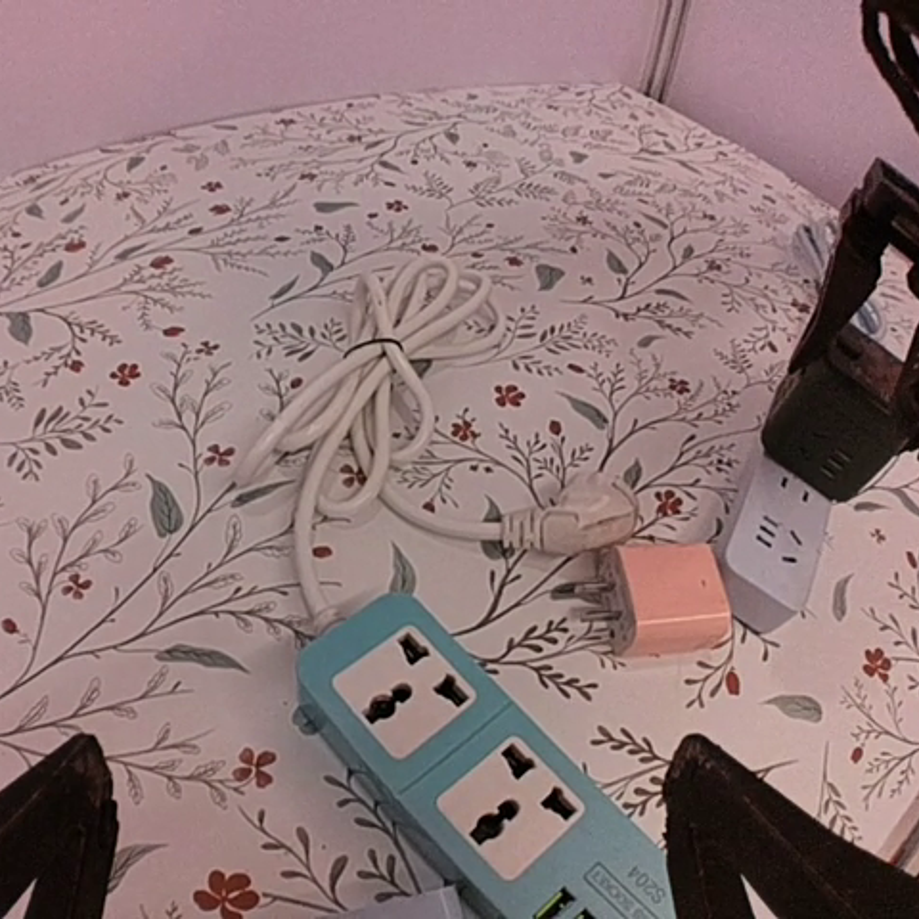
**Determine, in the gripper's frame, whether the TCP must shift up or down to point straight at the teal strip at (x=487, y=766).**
The gripper should go down.

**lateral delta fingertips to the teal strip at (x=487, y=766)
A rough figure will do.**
Probably 3 centimeters right.

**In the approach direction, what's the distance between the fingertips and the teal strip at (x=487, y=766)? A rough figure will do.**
It's 6 centimeters.

